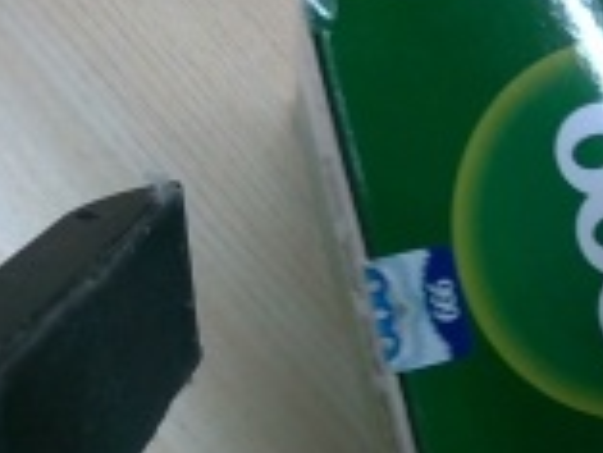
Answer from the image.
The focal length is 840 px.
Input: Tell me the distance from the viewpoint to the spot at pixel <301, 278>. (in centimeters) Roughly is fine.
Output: approx. 19 cm
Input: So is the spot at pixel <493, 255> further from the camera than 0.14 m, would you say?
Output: nope
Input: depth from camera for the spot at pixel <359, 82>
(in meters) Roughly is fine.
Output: approx. 0.11 m
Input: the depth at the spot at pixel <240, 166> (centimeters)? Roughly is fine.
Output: approx. 19 cm
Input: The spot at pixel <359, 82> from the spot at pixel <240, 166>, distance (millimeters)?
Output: approx. 77 mm
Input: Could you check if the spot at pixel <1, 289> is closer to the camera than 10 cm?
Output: yep
